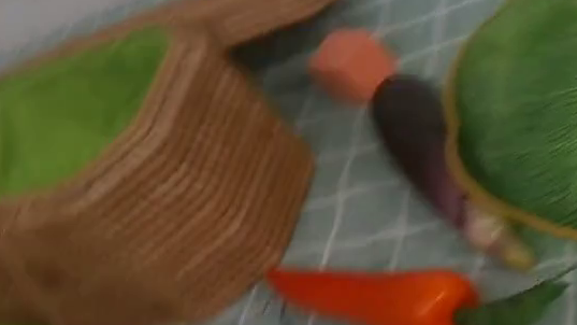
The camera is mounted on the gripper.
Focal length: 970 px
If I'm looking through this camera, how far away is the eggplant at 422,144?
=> 51.2 centimetres
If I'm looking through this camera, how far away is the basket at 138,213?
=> 52.7 centimetres
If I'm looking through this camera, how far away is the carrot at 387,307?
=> 44.7 centimetres
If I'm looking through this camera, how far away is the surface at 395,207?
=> 53.2 centimetres
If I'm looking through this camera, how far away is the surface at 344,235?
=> 54.0 centimetres
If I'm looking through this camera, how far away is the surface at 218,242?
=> 55.2 centimetres
